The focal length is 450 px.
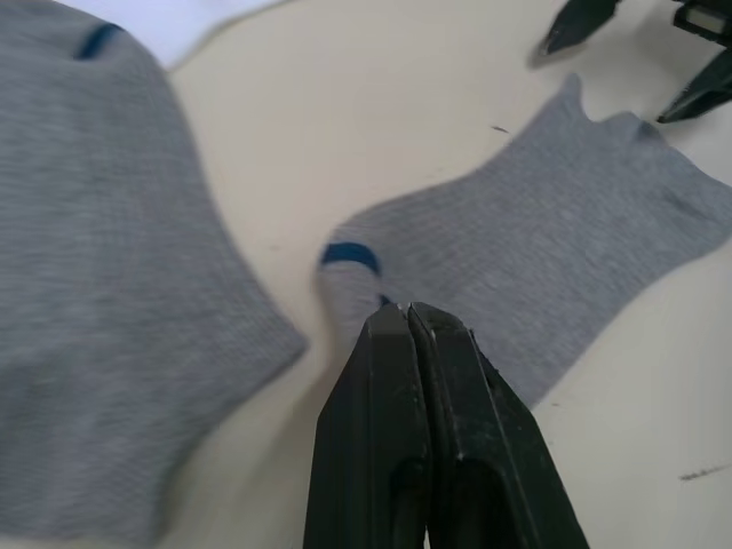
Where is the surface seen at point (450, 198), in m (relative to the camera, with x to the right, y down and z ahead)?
(0.031, -0.027, 0.164)

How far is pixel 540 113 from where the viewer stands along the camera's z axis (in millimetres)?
217

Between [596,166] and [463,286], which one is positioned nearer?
[463,286]

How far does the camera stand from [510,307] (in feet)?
0.452

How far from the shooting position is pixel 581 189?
182 mm

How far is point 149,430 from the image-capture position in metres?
0.102

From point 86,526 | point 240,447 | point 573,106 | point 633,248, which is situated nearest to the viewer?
point 86,526

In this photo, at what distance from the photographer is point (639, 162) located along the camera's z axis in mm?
199

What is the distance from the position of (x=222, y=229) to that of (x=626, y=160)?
6.89 inches

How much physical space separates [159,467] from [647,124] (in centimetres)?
25.6

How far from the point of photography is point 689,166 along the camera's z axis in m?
0.201

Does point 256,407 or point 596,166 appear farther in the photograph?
point 596,166

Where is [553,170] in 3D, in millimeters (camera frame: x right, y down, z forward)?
(78, -43, 186)

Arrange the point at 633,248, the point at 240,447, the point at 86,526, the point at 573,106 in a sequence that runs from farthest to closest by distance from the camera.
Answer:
the point at 573,106
the point at 633,248
the point at 240,447
the point at 86,526

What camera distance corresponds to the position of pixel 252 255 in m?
0.145

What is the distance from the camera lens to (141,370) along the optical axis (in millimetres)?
107

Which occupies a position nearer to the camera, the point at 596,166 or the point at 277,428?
the point at 277,428

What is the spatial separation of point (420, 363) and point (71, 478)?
0.257 feet

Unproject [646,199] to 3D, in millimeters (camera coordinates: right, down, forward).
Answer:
(117, -31, 185)

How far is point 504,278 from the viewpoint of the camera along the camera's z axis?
14.3 centimetres

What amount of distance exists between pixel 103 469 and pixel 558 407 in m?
0.118

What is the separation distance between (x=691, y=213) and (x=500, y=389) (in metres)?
0.170

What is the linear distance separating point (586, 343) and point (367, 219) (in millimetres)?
81
